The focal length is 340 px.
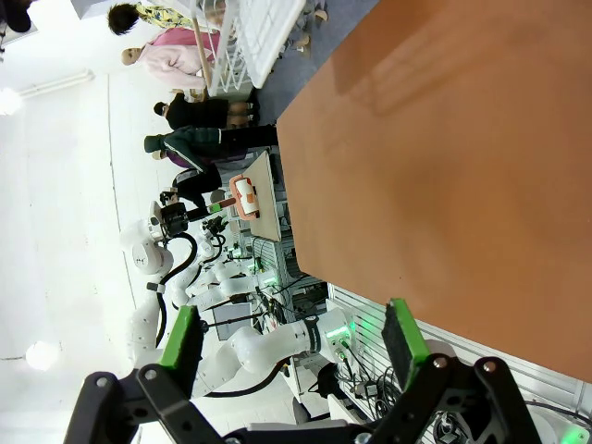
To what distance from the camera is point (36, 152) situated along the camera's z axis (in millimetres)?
2886

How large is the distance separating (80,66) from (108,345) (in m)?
3.12

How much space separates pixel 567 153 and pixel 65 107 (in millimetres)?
4201

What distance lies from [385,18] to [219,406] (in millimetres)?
3527

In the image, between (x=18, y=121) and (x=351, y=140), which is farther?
(x=18, y=121)

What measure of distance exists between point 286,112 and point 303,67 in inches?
65.80

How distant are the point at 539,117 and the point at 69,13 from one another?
11.835 feet

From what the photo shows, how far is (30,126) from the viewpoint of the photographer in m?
2.86

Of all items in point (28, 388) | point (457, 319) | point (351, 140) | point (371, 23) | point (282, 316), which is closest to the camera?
point (457, 319)

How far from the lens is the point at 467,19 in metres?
0.35

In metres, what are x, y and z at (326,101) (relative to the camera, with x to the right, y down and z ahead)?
(0.080, -0.344, 0.860)

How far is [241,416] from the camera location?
3129mm

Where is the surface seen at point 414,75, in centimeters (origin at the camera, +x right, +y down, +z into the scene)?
(19.8, -25.7, 49.8)

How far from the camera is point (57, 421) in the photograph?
9.058 ft

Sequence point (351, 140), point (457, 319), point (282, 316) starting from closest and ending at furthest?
point (457, 319) < point (351, 140) < point (282, 316)

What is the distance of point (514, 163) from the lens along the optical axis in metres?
0.35

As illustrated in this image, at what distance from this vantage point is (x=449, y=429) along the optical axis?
23.88 inches

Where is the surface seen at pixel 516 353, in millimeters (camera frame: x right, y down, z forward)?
(306, 174, 372)

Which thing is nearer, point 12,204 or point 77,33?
point 77,33

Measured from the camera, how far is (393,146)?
605 mm

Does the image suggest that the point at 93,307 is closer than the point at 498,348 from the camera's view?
No

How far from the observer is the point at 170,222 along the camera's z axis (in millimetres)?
975

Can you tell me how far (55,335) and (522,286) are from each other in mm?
4042
